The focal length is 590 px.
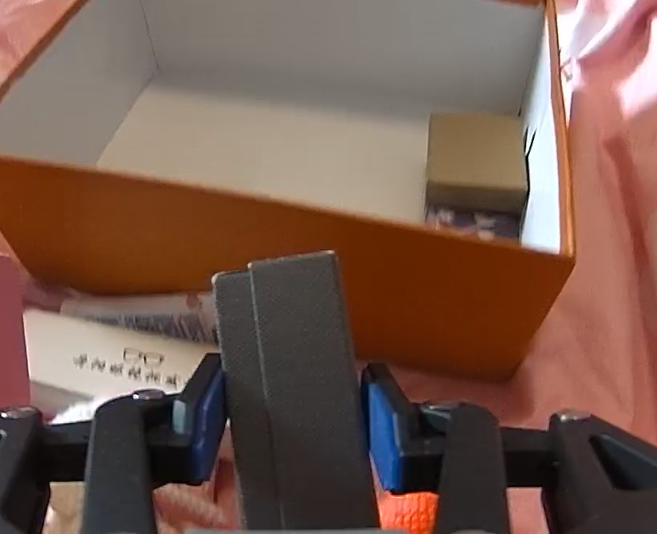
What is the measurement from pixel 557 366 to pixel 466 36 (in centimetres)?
22.5

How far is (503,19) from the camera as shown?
36.1cm

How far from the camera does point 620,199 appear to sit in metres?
0.358

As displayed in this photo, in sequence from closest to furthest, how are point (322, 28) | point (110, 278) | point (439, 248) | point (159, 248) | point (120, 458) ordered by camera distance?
point (120, 458), point (439, 248), point (159, 248), point (110, 278), point (322, 28)

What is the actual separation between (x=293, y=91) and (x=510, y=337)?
0.875ft

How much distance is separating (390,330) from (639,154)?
8.10 inches

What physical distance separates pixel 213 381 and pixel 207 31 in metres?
0.372

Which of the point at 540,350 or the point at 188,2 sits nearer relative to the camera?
the point at 540,350

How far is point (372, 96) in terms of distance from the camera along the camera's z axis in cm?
44.1

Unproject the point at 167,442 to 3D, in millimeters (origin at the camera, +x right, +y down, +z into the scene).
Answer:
(-26, 29, 93)

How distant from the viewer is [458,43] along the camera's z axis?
386 millimetres

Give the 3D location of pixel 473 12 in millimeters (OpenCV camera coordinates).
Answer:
(97, -166, 363)

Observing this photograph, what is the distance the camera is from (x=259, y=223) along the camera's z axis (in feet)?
0.816

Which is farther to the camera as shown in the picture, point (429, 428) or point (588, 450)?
point (429, 428)

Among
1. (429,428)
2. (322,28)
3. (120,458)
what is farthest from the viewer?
(322,28)

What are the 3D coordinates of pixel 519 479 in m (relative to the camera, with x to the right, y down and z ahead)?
(0.031, 0.034, 0.089)

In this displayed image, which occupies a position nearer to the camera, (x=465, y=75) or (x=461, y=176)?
(x=461, y=176)

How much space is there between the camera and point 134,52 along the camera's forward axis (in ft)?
1.397

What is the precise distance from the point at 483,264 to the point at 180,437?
16.5 centimetres

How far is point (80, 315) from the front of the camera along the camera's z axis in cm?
33.0

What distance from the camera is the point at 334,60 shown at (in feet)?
1.400

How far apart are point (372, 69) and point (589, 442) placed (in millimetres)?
382

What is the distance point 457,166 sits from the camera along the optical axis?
0.342m
